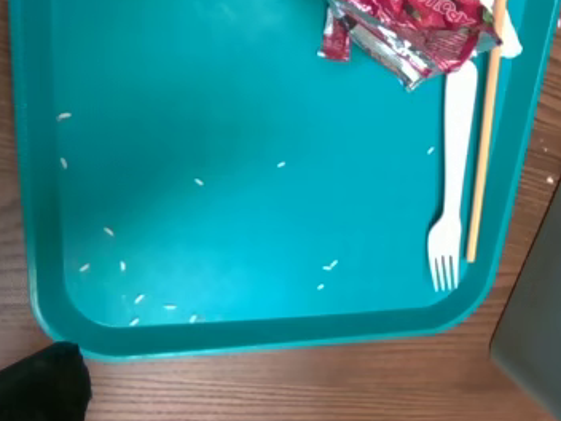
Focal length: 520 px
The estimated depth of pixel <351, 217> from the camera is 33.7 cm.
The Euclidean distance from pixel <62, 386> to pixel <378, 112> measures 25.8 cm.
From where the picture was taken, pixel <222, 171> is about 30.8 cm away.
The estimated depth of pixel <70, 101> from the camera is 27.7 cm.
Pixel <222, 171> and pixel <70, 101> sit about 8.7 cm from each other.
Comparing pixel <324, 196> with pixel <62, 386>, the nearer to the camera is pixel <62, 386>.
